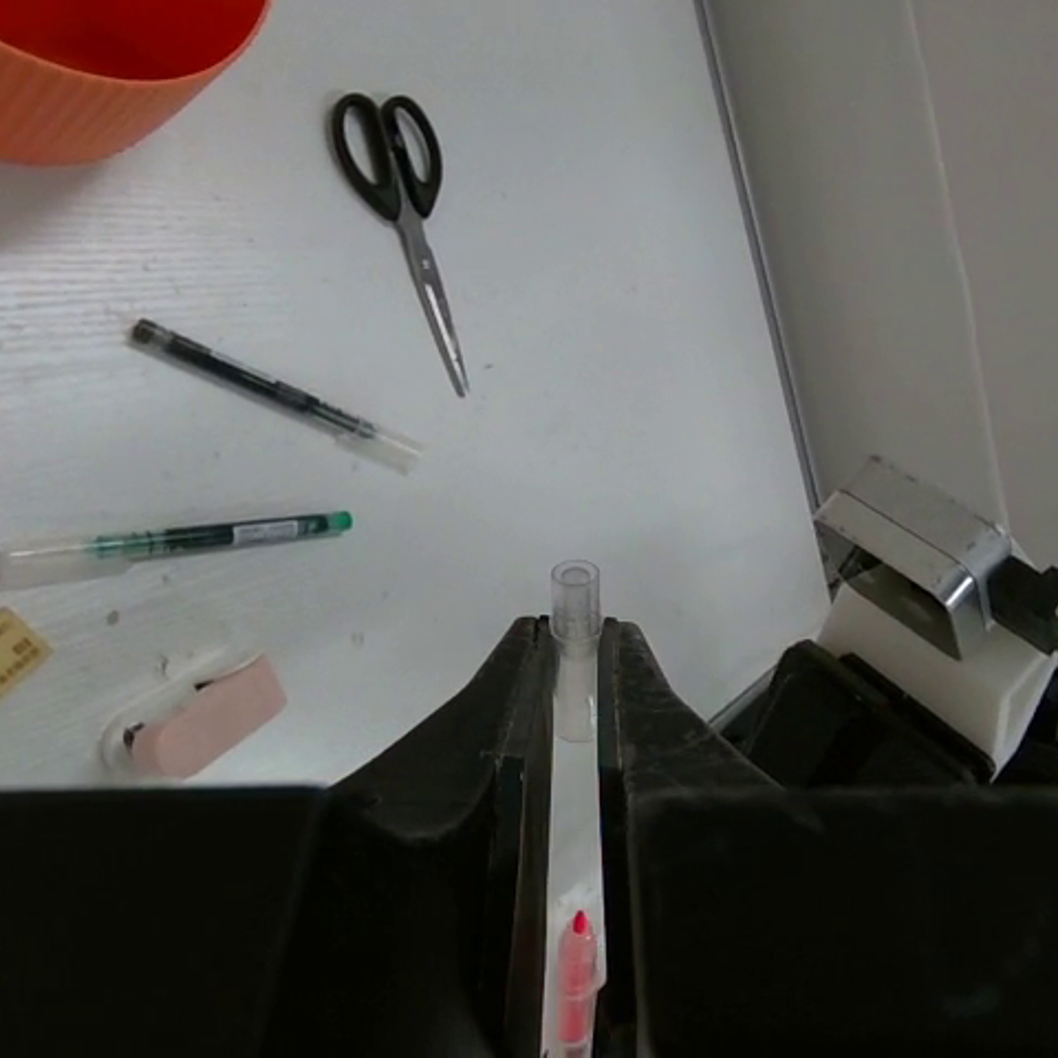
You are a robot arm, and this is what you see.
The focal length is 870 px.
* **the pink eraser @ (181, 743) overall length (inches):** 2.3
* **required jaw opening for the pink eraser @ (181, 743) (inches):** 0.9
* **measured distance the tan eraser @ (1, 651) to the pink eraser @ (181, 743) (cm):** 6.6
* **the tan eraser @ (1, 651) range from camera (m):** 0.289
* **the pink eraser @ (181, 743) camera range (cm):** 30.6
